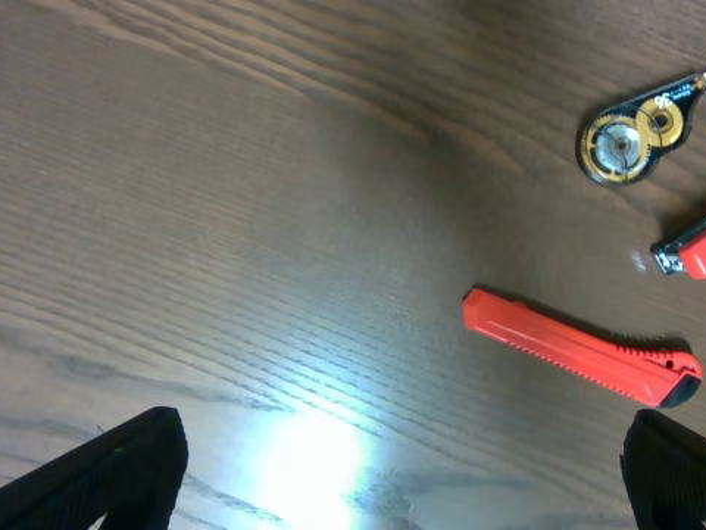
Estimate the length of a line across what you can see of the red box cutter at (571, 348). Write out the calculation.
Physical size ≈ 14.5 cm
Endpoints: (464, 316), (695, 387)
Size in the image = sqrt((695 - 464)^2 + (387 - 316)^2) = 242 px
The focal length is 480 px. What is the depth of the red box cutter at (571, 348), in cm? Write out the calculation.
Distance = focal length * physical size / size in the image = 480 * 14.5 / 242 = 28.8 cm
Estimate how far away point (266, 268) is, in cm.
28.9
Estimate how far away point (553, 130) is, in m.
0.292
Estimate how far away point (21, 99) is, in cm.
28.2
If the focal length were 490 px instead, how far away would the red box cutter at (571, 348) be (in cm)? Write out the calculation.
Distance = focal length * physical size / size in the image = 490 * 14.5 / 242 = 29.4 cm
